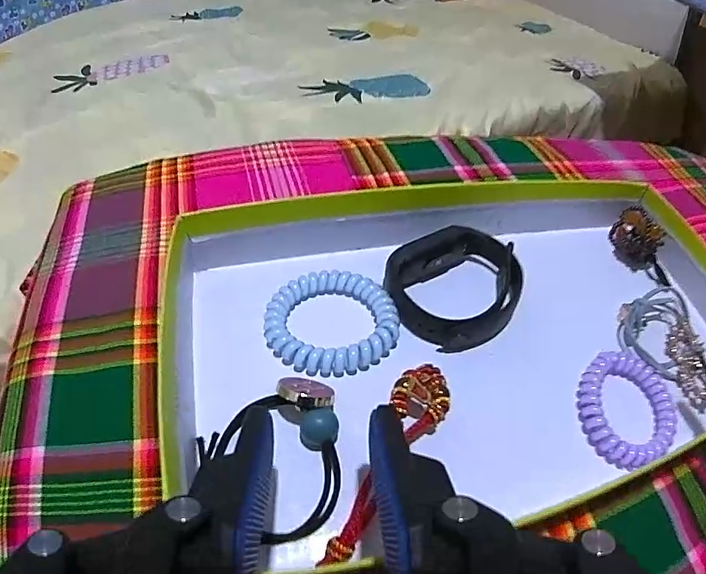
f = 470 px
**Quick sanity check: the spot at (132, 56) more than 420 millimetres out from the camera? Reply YES or NO.**
YES

**Which one is less deep in the scene, the spot at (388, 116) or the spot at (15, 302)?**
The spot at (15, 302)

**Range to the spot at (465, 507)? (in millimetres) Spell it out.**
Seventy-nine millimetres

**Estimate depth: the spot at (450, 173). (in millimetres) Spell it out.**
Two hundred eighty-seven millimetres

